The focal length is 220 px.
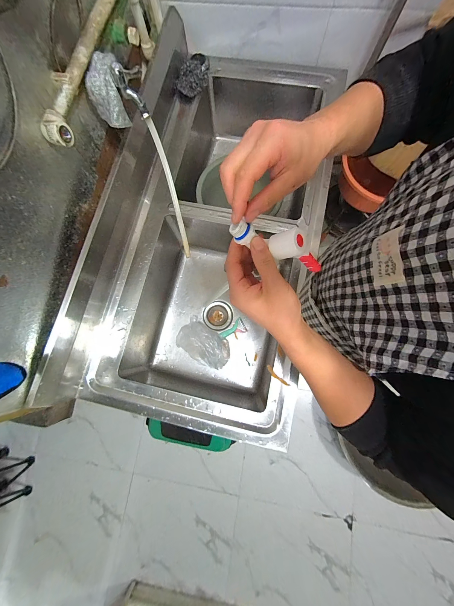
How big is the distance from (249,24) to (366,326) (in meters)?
1.004

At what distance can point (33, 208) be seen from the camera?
0.444 m

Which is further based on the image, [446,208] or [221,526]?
[221,526]

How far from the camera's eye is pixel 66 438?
4.086 ft

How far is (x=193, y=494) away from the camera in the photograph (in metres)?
1.203

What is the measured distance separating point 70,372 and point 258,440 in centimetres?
50.3

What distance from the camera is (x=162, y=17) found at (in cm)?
70.1

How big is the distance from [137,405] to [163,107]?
0.926 meters

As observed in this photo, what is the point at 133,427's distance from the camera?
1.278m

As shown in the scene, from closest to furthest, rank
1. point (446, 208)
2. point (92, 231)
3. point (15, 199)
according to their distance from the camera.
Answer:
point (446, 208) < point (15, 199) < point (92, 231)

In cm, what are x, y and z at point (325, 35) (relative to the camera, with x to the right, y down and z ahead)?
(30.3, -82.3, 68.1)

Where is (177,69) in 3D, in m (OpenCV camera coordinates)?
(-0.164, -0.767, 0.728)

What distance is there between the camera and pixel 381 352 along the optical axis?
0.256m

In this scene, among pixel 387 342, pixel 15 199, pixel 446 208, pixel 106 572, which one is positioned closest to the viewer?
pixel 446 208

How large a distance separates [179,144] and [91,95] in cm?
31.3

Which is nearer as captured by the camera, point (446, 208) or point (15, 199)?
point (446, 208)

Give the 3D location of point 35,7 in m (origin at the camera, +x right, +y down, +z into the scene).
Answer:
(-0.336, -0.517, 0.388)

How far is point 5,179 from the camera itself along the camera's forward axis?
381mm

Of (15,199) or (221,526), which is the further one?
(221,526)

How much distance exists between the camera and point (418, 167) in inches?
10.51

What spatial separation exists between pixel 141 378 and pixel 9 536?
1325 millimetres

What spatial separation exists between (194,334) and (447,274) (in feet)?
2.090

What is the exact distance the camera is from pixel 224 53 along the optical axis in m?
0.774
